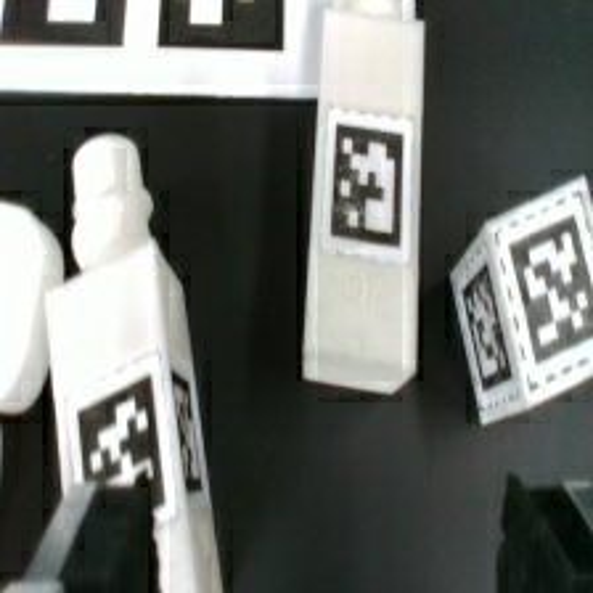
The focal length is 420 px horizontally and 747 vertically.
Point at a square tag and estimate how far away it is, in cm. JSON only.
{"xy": [366, 183], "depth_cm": 12.0}
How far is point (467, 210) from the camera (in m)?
0.150
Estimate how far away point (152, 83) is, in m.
0.157
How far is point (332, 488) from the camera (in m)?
0.136
